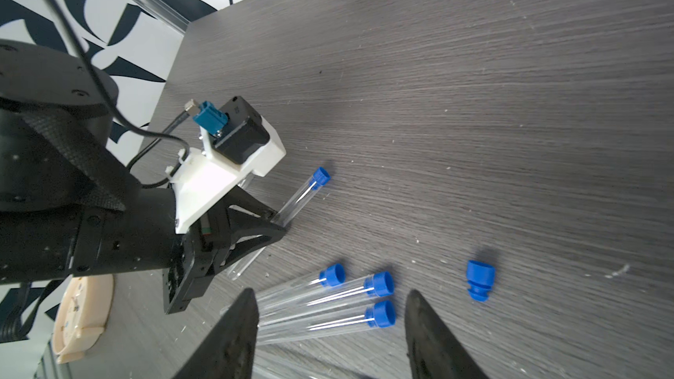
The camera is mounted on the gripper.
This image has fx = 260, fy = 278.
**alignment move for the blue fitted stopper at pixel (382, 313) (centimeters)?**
3.0 right, 9.6 down

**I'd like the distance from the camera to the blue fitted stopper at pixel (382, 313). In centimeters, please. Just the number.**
19.2

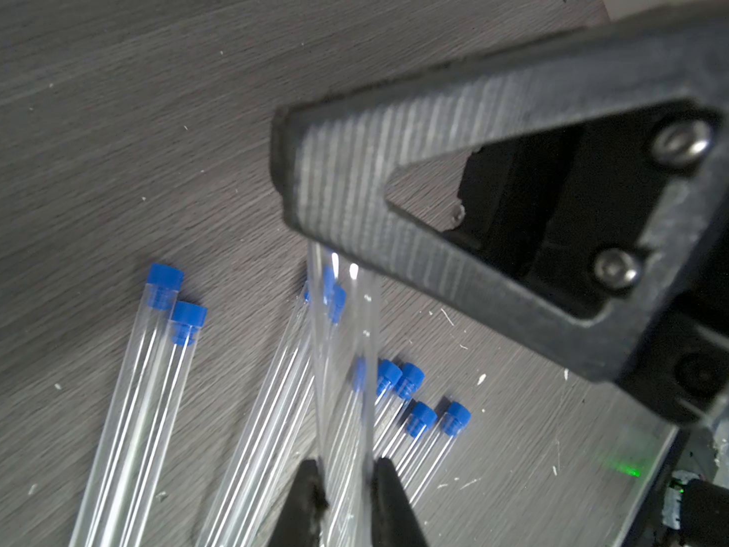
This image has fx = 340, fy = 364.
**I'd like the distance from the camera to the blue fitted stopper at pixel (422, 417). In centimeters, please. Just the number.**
22.6

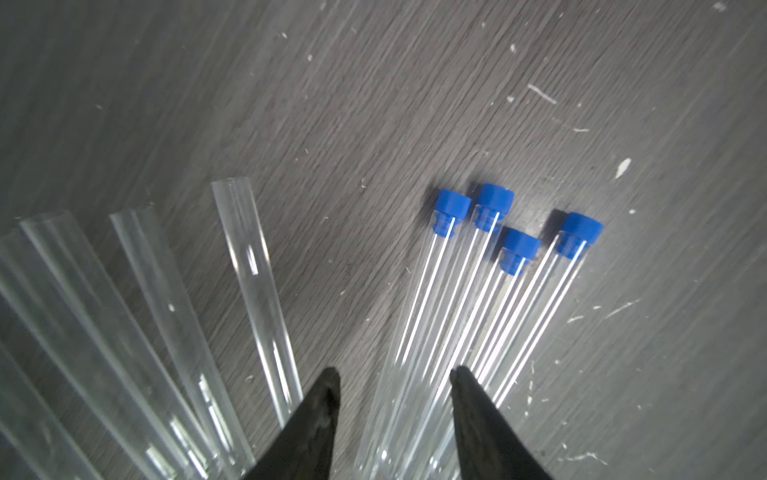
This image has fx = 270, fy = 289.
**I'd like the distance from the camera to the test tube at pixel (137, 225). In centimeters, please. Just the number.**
13.2

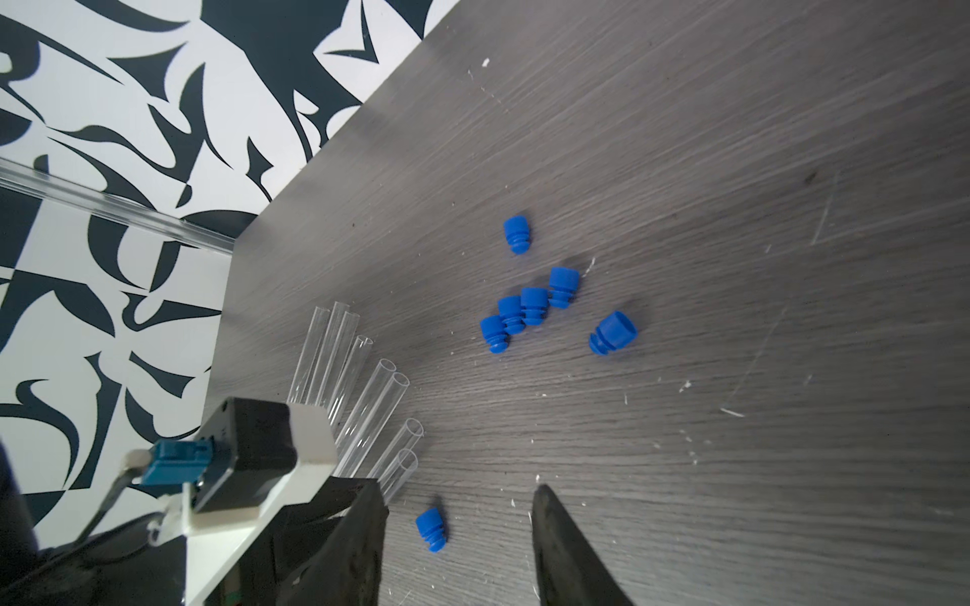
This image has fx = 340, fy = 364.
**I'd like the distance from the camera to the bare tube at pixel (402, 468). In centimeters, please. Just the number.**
26.0

